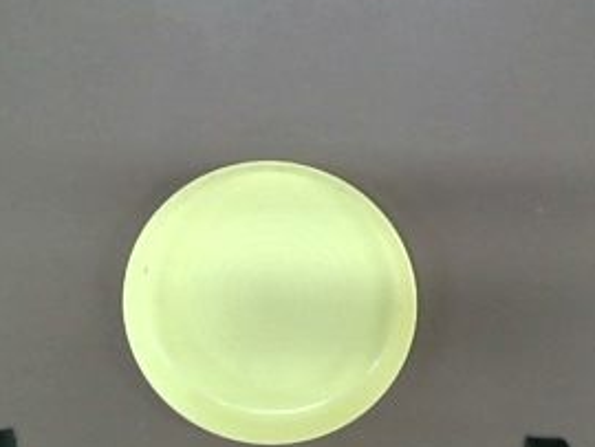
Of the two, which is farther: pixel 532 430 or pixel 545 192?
pixel 532 430

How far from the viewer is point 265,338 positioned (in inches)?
22.25

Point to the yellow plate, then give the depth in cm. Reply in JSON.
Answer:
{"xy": [272, 302], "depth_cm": 56.0}

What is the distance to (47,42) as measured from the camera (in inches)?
20.95

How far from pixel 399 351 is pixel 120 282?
18.6 cm

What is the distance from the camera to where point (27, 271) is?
0.566 meters

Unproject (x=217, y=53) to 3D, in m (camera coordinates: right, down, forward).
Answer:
(-0.050, -0.107, 0.530)

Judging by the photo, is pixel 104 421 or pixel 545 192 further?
pixel 104 421

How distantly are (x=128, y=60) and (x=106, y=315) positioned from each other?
0.168 meters

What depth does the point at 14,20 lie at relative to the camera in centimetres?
53.0

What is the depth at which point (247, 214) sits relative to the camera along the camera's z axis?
54.8 centimetres

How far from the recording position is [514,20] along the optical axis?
0.517 m

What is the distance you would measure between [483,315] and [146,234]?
8.79 inches

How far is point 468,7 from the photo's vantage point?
1.695ft

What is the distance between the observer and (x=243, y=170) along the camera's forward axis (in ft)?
1.766

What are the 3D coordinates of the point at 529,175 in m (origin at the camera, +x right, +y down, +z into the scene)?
(0.149, -0.031, 0.539)

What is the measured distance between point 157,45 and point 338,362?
234mm
